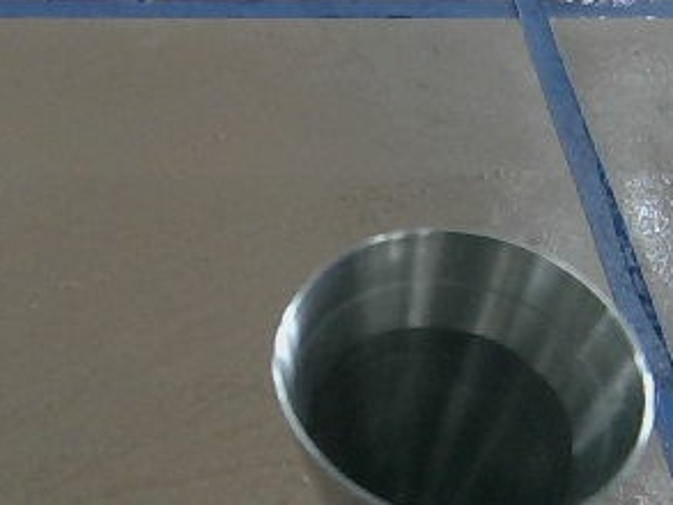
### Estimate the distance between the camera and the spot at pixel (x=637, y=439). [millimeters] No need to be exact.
The depth is 138 millimeters.

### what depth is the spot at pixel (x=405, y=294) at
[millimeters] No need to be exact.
160 millimeters or so.

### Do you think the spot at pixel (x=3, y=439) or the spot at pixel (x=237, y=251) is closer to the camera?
The spot at pixel (x=3, y=439) is nearer the lens.

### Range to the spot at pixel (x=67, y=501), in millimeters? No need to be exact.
Around 242 millimeters.

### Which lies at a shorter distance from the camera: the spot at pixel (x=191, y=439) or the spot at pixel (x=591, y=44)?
That would be the spot at pixel (x=191, y=439).

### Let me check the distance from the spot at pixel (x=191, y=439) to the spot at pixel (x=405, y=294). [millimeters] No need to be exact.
Around 114 millimeters.

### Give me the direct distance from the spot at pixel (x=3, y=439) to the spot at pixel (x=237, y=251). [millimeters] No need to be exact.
My estimate is 84 millimeters.

